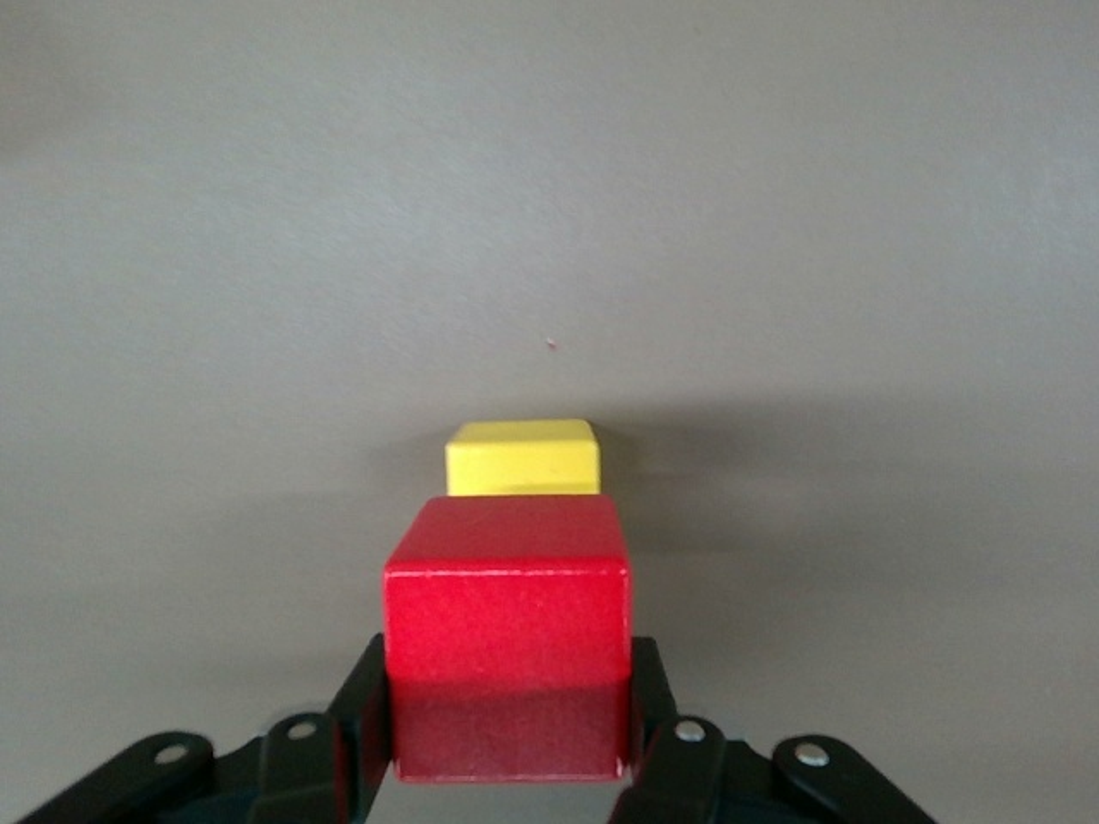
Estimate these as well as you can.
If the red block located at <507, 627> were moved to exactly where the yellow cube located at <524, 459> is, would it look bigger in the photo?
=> no
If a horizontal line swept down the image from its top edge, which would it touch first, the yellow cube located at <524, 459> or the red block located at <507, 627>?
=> the yellow cube
